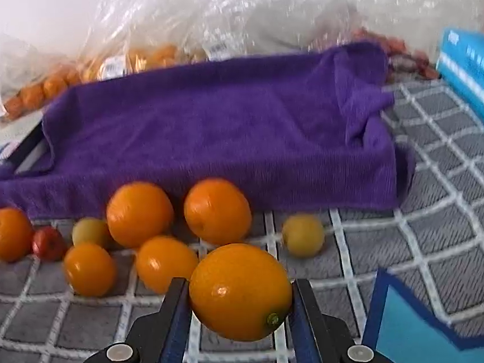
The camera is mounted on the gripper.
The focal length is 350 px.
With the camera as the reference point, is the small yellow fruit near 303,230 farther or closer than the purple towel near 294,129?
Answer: Closer
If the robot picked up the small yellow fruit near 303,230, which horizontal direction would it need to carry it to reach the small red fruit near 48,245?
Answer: Left
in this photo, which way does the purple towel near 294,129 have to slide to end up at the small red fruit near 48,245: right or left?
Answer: Left
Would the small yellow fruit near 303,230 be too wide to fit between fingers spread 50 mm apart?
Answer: Nope
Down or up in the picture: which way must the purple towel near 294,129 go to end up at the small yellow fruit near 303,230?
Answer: Down
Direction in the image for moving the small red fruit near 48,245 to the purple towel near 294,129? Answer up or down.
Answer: Up
